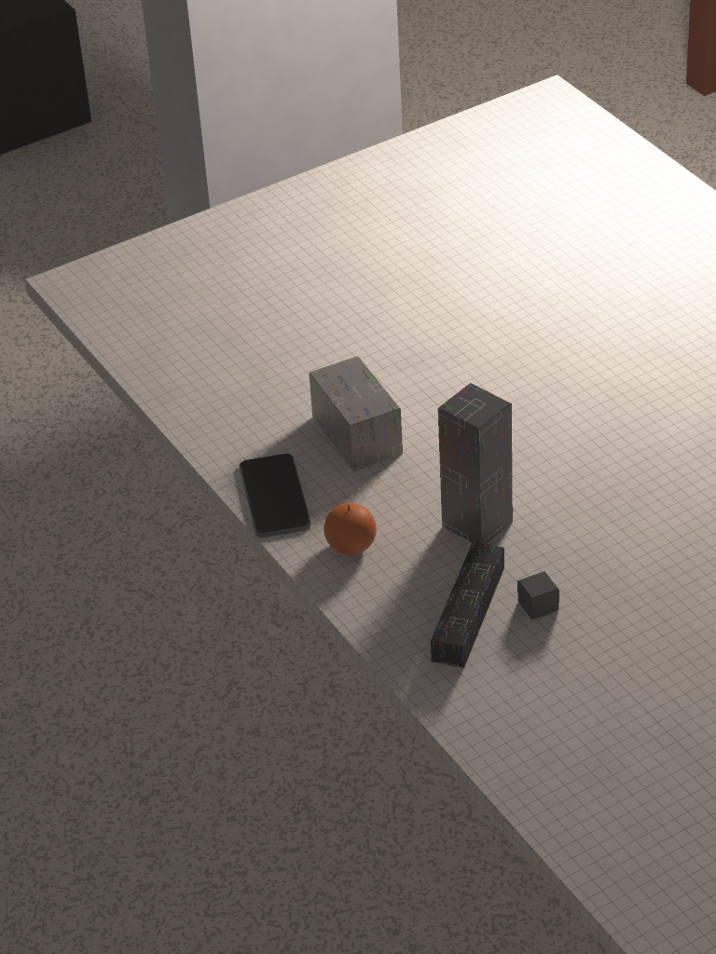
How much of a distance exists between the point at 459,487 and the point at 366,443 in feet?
0.646

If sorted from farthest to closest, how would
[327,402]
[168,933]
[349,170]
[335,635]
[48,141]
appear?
[48,141] > [349,170] > [168,933] > [327,402] > [335,635]

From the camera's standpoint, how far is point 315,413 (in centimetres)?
322.8

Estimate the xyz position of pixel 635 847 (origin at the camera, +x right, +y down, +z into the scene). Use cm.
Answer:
(31.6, 42.2, 264.2)

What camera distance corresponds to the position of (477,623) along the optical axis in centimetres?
289.8

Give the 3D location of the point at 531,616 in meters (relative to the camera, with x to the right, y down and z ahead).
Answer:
(0.219, 0.175, 2.918)

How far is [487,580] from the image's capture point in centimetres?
292.8

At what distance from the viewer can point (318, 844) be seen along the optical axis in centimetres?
347.8

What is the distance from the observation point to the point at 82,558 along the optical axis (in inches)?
156.68

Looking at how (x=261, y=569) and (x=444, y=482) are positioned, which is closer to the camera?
(x=444, y=482)

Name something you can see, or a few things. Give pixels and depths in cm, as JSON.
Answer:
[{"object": "box", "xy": [475, 464], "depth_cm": 293.9}]

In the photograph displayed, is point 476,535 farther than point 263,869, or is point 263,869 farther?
point 263,869

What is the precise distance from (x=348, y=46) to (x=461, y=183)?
2.121 feet

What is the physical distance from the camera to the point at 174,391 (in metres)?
3.306

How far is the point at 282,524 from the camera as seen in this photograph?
3.070 meters

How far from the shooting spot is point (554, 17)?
17.259 ft

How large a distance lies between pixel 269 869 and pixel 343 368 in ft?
2.567

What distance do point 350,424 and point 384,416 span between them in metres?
0.050
